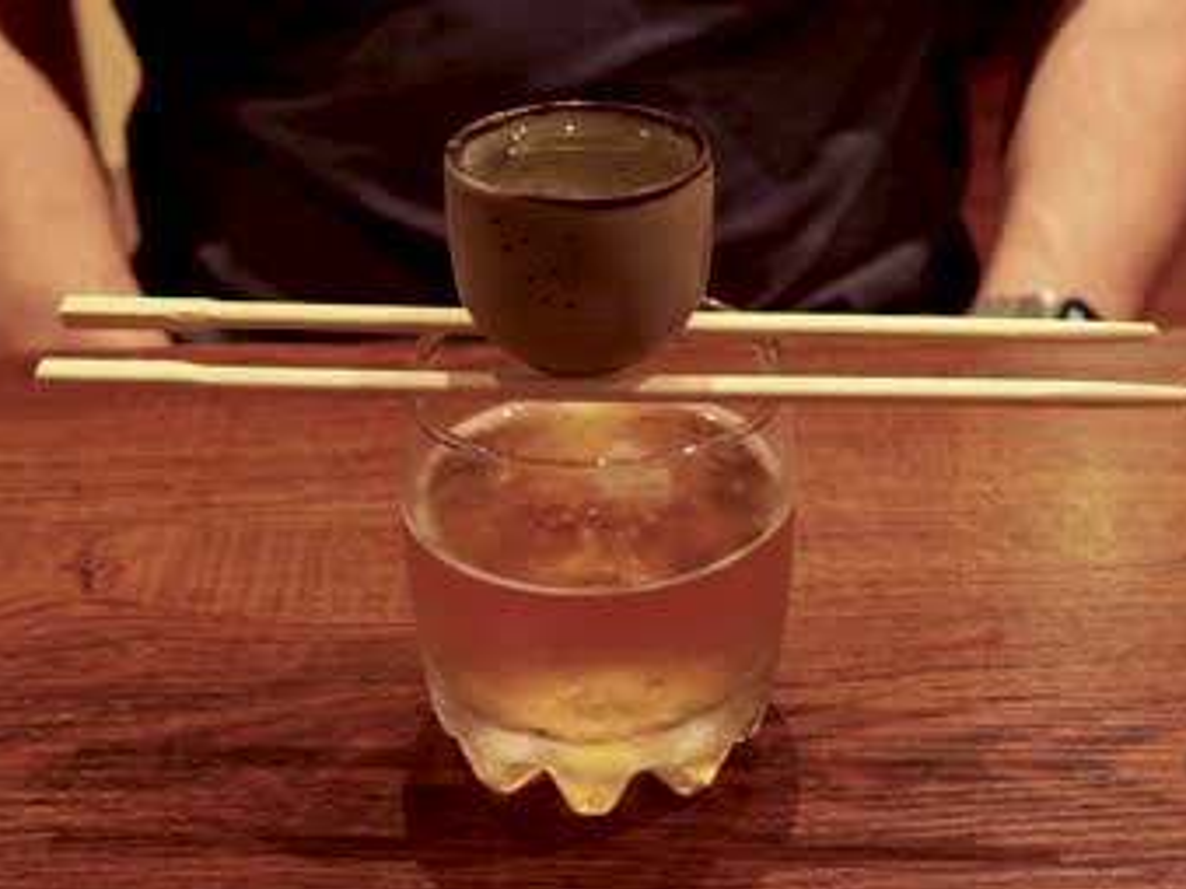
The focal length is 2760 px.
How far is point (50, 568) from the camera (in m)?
0.628
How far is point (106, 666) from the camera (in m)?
0.596
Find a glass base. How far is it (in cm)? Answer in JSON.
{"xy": [610, 757], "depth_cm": 54.7}
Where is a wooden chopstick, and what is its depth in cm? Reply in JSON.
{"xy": [627, 390], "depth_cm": 52.0}
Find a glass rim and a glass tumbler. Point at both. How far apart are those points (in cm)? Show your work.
Glass rim: pixel (596, 463), depth ≈ 51.9 cm
Glass tumbler: pixel (599, 575), depth ≈ 53.2 cm
Offset in the image plane ≈ 2.2 cm
Depth offset = 53.2 - 51.9 = 1.3 cm
Total distance = √(offset in the image plane² + depth offset²) = √(2.2² + 1.3²) = 2.6 cm
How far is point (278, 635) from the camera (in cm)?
60.5
